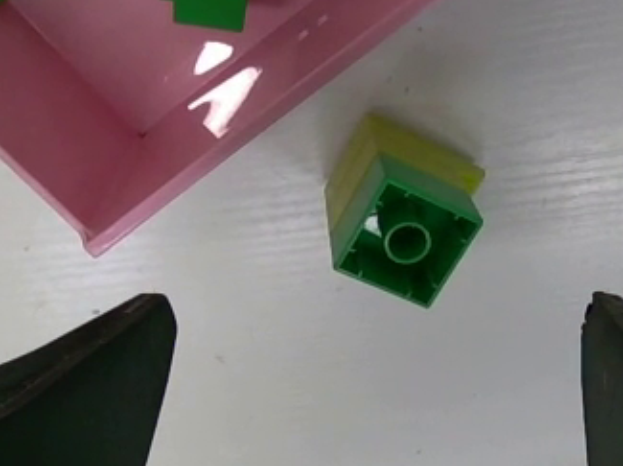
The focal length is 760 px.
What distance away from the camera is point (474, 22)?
0.242 metres

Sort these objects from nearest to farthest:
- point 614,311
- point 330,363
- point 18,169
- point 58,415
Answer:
point 58,415 < point 614,311 < point 18,169 < point 330,363

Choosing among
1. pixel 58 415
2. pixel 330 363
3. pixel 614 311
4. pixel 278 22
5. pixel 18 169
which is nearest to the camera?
pixel 58 415

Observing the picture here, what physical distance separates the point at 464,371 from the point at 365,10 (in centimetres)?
17.2

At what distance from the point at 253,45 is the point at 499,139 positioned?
90 millimetres

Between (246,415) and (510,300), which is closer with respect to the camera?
(510,300)

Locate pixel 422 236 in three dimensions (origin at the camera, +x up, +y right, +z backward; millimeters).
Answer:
(-1, 32, -212)

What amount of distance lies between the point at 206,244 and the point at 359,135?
69mm

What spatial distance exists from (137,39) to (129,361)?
0.452 ft

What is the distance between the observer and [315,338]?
295mm

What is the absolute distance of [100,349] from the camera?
0.120 metres

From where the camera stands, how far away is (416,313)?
0.955 feet

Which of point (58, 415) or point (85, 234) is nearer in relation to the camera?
point (58, 415)

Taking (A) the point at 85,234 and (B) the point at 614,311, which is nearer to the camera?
(B) the point at 614,311

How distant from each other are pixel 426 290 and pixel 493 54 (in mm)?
87

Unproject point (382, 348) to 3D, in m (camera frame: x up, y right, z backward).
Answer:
(-0.046, 0.028, -0.298)

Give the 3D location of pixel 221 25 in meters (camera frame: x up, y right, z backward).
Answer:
(0.057, -0.024, -0.209)

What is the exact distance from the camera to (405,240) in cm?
21.5

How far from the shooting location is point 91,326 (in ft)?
0.420

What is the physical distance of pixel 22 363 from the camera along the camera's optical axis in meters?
0.112

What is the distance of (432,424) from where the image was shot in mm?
316

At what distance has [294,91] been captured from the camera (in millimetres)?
174

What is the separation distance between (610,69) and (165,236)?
166 mm
